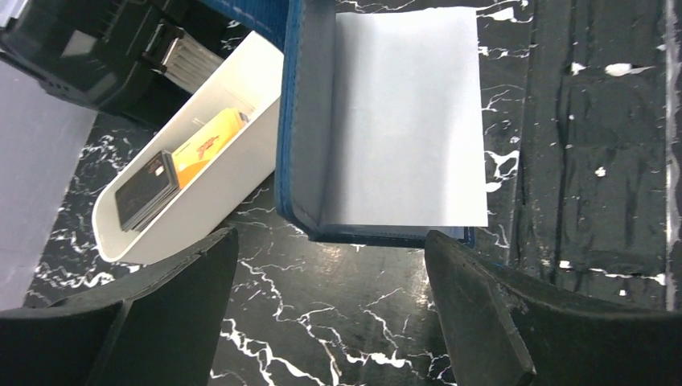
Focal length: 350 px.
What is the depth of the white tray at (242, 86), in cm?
40.2
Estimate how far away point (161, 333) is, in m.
0.085
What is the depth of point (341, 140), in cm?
14.1
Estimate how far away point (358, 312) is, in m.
0.319
